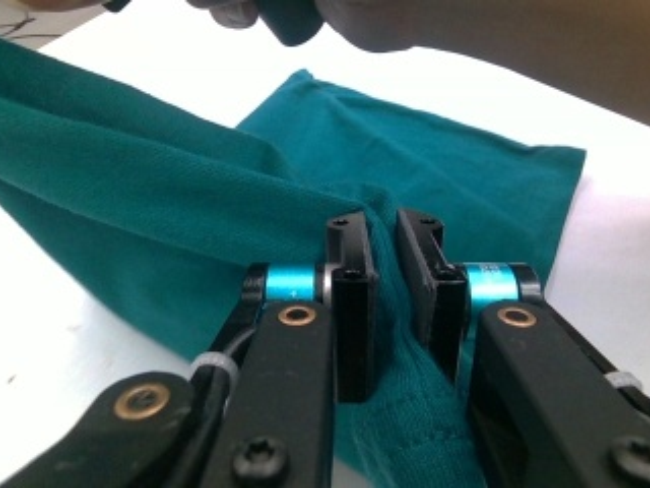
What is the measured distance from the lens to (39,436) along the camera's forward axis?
194mm

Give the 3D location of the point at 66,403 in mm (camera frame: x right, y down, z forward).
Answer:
(-117, 72, 202)

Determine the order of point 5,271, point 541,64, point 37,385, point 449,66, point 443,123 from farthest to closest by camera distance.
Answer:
1. point 449,66
2. point 443,123
3. point 5,271
4. point 37,385
5. point 541,64

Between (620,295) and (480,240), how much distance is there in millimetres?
77

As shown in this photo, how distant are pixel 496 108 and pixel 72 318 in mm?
308

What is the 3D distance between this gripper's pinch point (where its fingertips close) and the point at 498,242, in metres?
0.140

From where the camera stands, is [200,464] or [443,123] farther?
[443,123]

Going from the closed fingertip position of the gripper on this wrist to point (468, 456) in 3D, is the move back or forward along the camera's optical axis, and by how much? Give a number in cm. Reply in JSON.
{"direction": "back", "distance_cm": 4.1}

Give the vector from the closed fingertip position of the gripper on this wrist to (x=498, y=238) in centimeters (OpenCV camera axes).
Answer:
(7.9, -1.0, 11.8)

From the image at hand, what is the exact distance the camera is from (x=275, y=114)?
1.016 feet

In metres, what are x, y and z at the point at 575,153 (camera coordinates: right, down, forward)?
(0.161, -0.058, 0.276)

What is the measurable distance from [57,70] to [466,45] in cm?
12.7

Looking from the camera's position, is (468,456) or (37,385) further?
(37,385)

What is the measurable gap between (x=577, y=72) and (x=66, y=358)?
0.814ft

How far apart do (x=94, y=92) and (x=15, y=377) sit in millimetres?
156

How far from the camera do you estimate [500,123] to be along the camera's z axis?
314 millimetres

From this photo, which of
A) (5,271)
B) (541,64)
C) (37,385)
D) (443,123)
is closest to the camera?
(541,64)

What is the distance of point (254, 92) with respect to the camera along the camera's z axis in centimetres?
35.0

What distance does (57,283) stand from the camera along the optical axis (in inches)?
9.60

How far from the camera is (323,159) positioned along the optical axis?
28.1 cm

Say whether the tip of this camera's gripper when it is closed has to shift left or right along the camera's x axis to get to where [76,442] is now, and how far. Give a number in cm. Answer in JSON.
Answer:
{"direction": "left", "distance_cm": 4.3}

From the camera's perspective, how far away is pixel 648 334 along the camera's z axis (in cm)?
20.8

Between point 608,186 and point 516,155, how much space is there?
0.059m

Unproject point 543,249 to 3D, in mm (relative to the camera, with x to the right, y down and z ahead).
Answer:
(117, 3, 232)

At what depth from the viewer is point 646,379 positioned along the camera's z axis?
0.638ft

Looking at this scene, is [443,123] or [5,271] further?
[443,123]

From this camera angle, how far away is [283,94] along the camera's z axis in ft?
1.056
